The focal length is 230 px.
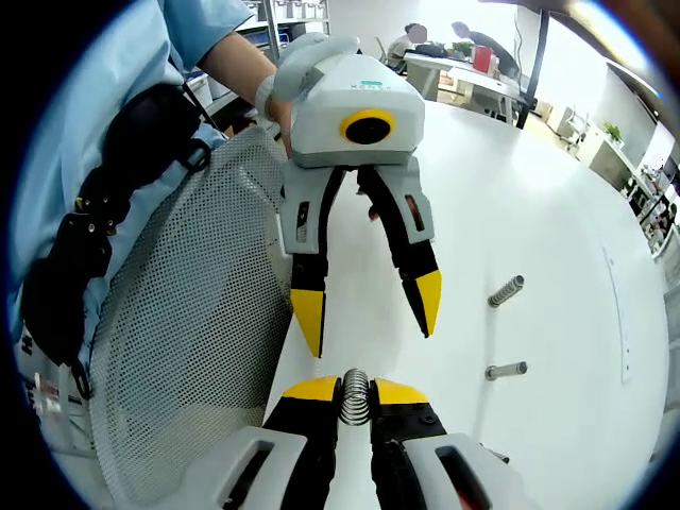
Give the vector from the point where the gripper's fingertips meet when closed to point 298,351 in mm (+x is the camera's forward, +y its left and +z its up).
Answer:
(90, 58, -20)

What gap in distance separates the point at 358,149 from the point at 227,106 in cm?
166.5

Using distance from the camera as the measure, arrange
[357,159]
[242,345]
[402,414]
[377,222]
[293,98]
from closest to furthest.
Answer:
1. [402,414]
2. [293,98]
3. [357,159]
4. [242,345]
5. [377,222]

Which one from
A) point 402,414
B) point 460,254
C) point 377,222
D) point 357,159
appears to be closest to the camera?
point 402,414

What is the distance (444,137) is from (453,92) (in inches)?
143.98

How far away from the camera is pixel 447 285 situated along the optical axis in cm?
24.0

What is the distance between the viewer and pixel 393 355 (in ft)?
0.69

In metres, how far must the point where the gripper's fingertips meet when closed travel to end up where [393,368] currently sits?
0.09

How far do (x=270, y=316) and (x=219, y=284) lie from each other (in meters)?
0.08

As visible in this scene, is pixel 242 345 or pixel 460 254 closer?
pixel 242 345

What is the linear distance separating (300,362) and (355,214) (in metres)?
0.20

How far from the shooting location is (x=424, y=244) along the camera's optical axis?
0.482 ft

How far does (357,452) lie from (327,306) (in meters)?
0.16

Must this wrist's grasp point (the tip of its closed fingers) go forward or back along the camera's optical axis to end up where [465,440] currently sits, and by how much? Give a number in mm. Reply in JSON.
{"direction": "back", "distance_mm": 78}

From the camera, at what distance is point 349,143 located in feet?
0.35

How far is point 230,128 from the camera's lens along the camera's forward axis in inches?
48.98

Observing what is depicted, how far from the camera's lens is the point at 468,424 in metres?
0.17

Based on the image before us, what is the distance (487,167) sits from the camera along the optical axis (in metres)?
0.35

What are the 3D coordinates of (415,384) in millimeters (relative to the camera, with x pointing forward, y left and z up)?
(193, -64, -110)

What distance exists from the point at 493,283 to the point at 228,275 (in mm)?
305

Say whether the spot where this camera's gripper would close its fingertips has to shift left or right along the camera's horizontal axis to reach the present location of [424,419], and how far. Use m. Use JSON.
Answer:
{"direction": "right", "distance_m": 0.023}

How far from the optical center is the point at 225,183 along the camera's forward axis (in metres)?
0.19

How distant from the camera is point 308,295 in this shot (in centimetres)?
14.4

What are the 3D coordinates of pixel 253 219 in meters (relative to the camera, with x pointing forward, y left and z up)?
(0.230, 0.109, 0.057)

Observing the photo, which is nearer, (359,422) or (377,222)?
(359,422)

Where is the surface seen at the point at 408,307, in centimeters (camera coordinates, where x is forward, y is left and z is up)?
(23.1, -6.1, -3.9)

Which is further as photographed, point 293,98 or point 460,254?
point 460,254
